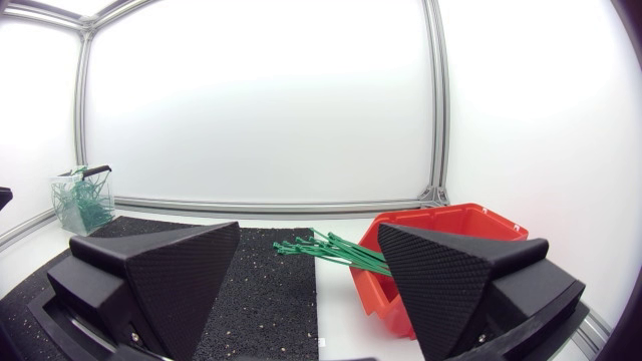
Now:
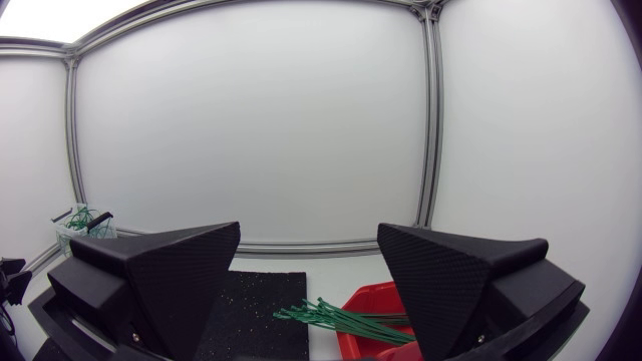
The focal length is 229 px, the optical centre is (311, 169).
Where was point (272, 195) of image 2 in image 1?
[278, 149]
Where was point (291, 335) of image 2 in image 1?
[294, 285]
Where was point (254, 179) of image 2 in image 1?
[260, 133]
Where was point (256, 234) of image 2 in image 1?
[259, 196]
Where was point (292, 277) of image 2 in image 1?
[298, 232]
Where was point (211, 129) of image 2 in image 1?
[220, 84]
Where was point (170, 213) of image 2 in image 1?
[171, 174]
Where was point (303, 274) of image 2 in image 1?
[310, 229]
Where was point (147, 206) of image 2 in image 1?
[149, 168]
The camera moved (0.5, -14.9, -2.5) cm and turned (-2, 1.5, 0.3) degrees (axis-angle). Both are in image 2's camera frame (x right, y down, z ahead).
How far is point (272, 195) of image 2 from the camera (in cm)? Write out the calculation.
Match in image 1: (278, 149)
Lens distortion: small
Without the rotation = (278, 149) rotated by (2, -1.5, -0.3) degrees = (272, 141)
Parallax in y = 141 - 195 = -54 px
Pixels from centre = 141 - 169 = -28 px
Depth = (focal length · move down - pixels from centre · move ahead) / parallax = (229 · (-14.9) - (-28) · (-2.5)) / (-54) = (-3412.1 - 70) / (-54) = -3482.1 / (-54) = 64.5 cm
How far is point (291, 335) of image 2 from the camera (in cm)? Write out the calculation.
Match in image 1: (294, 285)
Lens distortion: too large to triangulate
Depth by eye ≈ 35.1 cm
